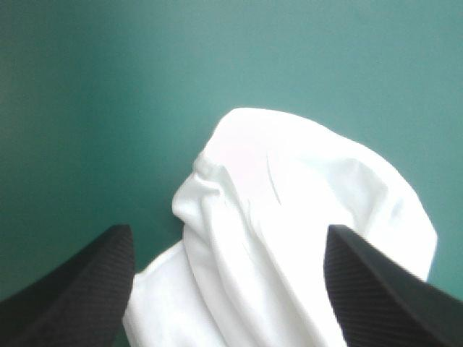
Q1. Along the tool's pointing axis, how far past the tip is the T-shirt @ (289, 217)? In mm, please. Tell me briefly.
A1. 81 mm more.

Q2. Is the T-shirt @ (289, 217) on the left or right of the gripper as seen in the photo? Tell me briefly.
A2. Right, judging by the image.

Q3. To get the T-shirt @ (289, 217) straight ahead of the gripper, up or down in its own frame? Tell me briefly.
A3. Go down.

